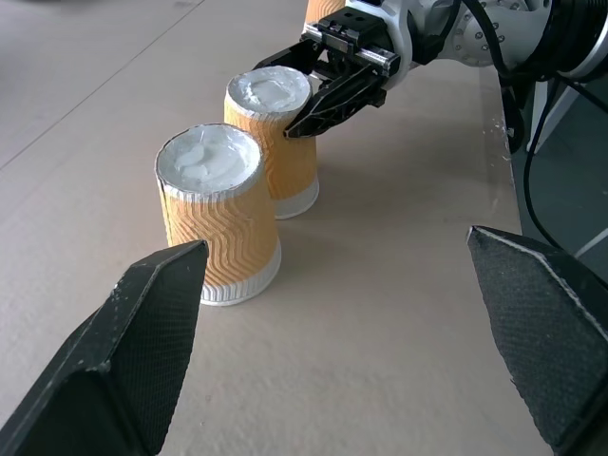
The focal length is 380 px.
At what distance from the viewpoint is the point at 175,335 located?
77mm

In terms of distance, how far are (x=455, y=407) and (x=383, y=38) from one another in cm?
22.6

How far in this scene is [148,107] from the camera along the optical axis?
14.03 inches

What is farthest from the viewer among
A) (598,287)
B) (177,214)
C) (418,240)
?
(418,240)

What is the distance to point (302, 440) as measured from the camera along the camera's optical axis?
7.66 inches

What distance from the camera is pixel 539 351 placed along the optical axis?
0.234 ft

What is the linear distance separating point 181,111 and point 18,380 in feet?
0.83

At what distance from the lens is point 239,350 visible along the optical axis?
0.724 ft

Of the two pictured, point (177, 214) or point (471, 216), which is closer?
point (177, 214)

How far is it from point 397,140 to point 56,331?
299mm

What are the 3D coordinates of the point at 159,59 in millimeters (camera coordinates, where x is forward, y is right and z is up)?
(413, -163, 192)

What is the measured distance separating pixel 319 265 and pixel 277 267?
0.095ft

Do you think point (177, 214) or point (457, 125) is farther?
point (457, 125)

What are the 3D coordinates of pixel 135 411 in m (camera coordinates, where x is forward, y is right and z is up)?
(0.062, -0.028, -0.030)

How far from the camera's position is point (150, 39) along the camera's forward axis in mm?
443

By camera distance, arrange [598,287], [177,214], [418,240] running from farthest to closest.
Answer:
[418,240] → [177,214] → [598,287]

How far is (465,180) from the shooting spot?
31.1cm

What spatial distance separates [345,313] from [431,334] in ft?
0.17

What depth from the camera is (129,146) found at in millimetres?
321

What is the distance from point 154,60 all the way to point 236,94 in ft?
0.79

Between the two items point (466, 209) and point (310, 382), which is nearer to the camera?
point (310, 382)

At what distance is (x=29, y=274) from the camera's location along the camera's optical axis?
0.24m

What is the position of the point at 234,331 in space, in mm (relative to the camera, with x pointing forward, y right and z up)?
(227, -43, -61)
